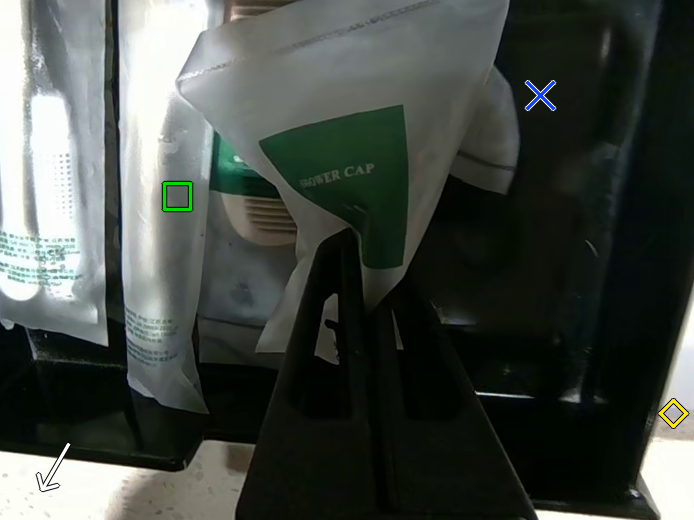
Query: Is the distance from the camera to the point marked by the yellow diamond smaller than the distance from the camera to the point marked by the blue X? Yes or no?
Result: no
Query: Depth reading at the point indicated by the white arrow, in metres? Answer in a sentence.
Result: Along the camera's viewing axis, the point indicated by the white arrow is 0.236 m out.
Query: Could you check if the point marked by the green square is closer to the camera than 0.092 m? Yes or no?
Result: no
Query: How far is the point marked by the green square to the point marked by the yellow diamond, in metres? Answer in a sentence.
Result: The distance of the point marked by the green square from the point marked by the yellow diamond is about 0.181 m.
